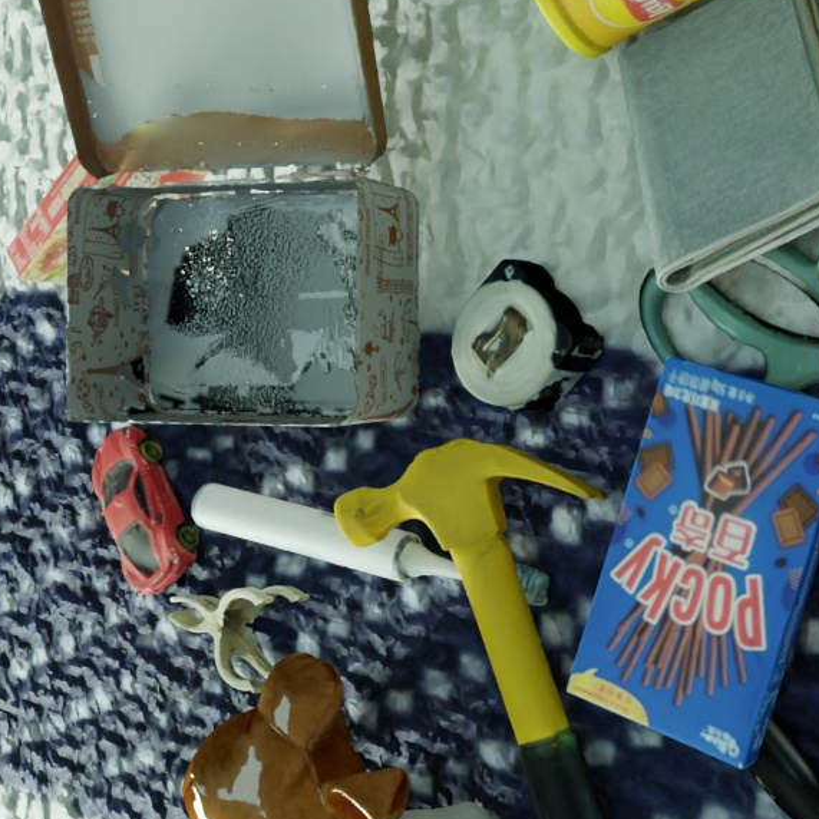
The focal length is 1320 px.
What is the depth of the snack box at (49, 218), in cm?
79.1
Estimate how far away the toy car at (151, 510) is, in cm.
80.1
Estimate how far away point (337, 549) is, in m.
0.686
